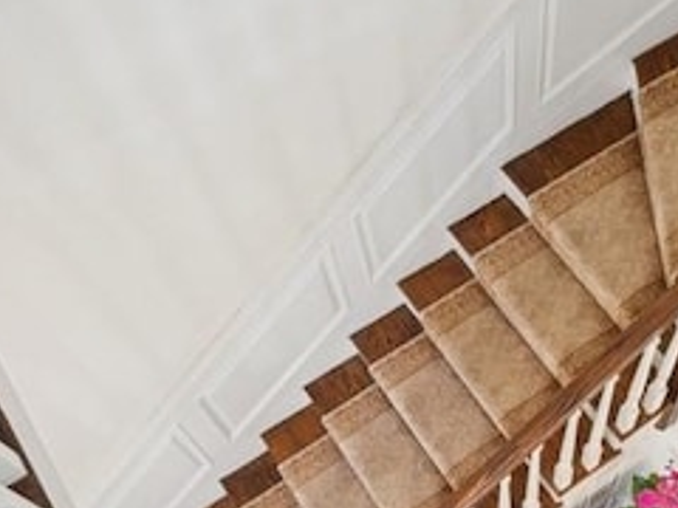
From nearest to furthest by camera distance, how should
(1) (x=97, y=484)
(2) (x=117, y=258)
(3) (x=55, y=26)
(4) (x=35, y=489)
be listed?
(4) (x=35, y=489), (3) (x=55, y=26), (2) (x=117, y=258), (1) (x=97, y=484)

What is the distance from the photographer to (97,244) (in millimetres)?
2700

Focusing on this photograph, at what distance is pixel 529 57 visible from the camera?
306cm

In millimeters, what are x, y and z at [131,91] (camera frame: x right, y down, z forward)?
(-440, -348, 2430)

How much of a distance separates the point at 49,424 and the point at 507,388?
1.35 meters

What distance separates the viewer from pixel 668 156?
327 centimetres

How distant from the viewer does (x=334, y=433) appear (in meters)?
3.59

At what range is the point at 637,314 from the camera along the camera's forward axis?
301 cm

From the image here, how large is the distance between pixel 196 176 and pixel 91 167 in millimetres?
279

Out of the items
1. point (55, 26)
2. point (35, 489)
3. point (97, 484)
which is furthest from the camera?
point (97, 484)

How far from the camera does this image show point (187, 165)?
2675 millimetres

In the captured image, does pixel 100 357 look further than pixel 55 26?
Yes

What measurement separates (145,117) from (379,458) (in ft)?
4.97

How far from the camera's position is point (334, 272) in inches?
126

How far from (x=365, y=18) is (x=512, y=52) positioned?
0.53m

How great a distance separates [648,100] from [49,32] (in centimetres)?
201

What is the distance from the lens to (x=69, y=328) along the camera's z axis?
286 centimetres

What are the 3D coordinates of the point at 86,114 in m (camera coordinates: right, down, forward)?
(-0.53, -0.29, 2.41)

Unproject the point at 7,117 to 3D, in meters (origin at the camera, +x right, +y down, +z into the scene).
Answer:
(-0.66, -0.27, 2.31)

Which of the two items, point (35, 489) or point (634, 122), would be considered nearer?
point (35, 489)

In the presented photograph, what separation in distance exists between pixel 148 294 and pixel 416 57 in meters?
0.96

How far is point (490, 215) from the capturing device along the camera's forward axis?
3604mm

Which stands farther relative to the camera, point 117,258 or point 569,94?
point 569,94
